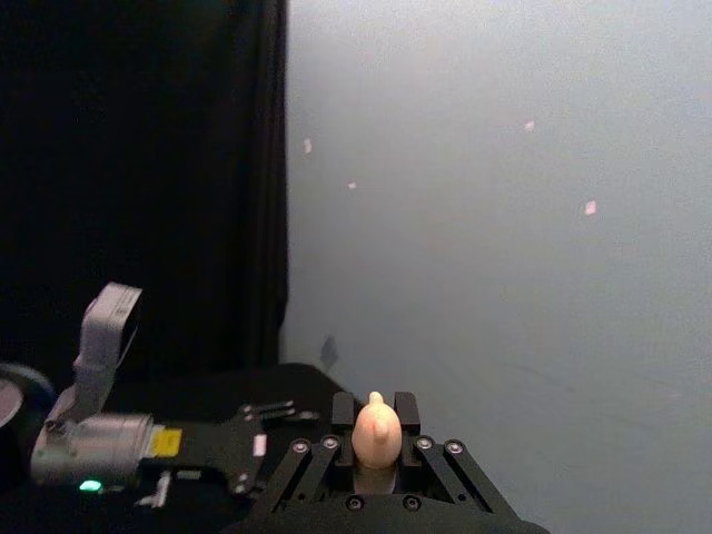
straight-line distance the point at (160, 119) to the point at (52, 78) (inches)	7.4
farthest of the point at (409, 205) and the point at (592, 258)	point at (409, 205)
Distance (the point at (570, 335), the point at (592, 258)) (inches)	3.2
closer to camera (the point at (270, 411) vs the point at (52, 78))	point at (270, 411)
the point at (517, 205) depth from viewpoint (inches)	19.2
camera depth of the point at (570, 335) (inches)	17.3
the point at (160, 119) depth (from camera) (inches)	34.9
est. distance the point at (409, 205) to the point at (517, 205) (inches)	7.4
